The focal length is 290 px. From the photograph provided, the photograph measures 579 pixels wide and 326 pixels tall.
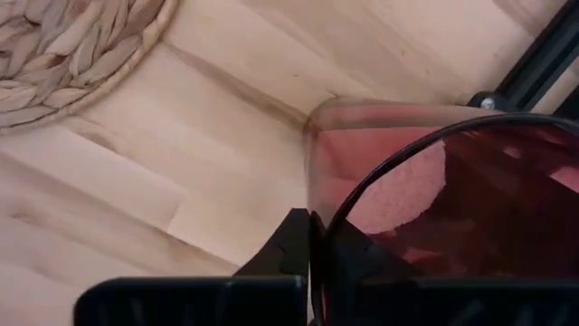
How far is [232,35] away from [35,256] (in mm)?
247

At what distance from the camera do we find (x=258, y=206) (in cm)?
24.2

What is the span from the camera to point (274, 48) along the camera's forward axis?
0.665ft

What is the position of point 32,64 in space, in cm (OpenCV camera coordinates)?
(-16.6, -6.6, 19.0)

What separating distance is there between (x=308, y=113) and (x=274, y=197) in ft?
0.240

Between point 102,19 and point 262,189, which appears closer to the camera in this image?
point 102,19

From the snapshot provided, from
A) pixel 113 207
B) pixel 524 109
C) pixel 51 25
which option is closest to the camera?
pixel 51 25

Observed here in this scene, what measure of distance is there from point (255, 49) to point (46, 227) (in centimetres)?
22.2

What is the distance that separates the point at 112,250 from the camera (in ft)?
0.817

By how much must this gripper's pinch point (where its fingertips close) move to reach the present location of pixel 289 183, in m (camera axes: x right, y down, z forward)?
(-0.009, -0.004, 0.128)

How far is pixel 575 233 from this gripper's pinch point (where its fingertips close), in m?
0.112

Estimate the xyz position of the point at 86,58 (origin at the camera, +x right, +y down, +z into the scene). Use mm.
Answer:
(-131, -70, 191)

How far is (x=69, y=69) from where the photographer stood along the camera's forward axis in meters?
0.192

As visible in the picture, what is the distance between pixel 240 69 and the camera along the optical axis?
206mm

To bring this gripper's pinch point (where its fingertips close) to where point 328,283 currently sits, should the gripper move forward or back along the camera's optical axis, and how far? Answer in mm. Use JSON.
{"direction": "back", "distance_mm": 27}

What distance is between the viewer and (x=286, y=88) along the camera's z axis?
21.2cm

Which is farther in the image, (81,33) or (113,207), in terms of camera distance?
(113,207)

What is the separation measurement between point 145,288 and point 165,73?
0.198 meters

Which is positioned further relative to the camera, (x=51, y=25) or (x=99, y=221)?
(x=99, y=221)

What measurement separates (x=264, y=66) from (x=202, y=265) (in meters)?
0.177

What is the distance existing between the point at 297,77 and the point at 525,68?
6.43 inches

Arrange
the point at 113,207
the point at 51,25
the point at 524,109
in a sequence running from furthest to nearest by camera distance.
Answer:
the point at 113,207 > the point at 524,109 > the point at 51,25

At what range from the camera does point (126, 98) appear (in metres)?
0.208

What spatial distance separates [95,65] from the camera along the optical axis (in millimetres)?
193

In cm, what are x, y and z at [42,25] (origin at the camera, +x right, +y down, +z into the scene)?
(-15.3, -8.8, 18.3)

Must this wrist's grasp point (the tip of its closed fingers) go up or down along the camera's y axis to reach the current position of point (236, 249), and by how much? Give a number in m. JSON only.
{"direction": "down", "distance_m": 0.054}

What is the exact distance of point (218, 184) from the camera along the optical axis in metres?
0.234
